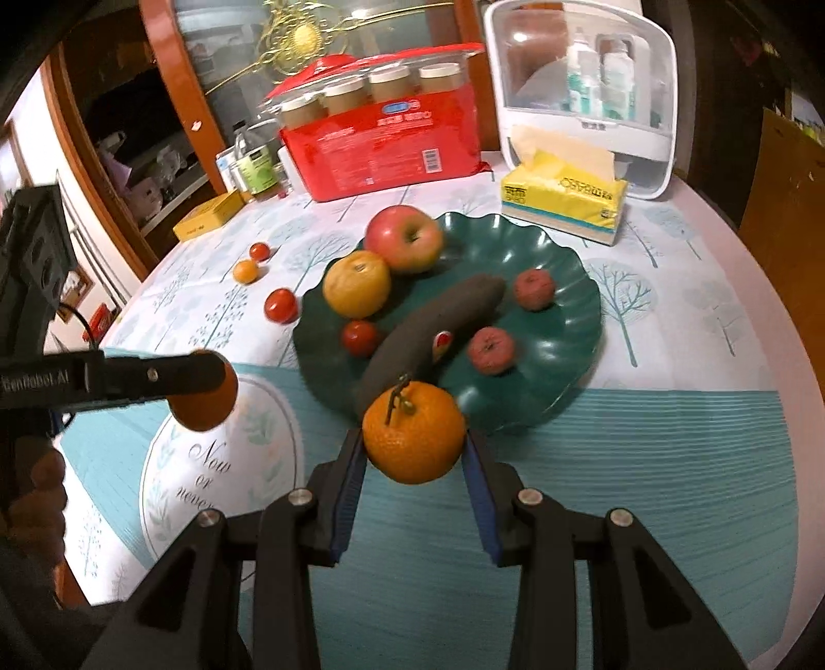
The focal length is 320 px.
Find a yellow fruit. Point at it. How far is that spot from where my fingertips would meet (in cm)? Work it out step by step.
Where the fingertips would meet: pixel (416, 441), depth ≈ 12.9 cm
Yellow fruit: pixel (356, 282), depth ≈ 23.2 cm
Ahead = object depth − fingertip depth = 23.2 − 12.9 = 10.3 cm
Right of the fingertips ≈ -4.4 cm
Down from the fingertips ≈ -9.1 cm
Total distance = √(ahead² + right² + down²) = √(10.3² + (-4.4)² + (-9.1)²) = 14.4 cm
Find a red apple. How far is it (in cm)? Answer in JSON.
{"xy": [402, 233], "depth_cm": 24.7}
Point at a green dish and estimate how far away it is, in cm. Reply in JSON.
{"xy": [560, 338], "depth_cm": 20.1}
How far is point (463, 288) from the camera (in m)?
0.218
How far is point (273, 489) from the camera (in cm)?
19.1
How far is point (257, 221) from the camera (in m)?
0.502
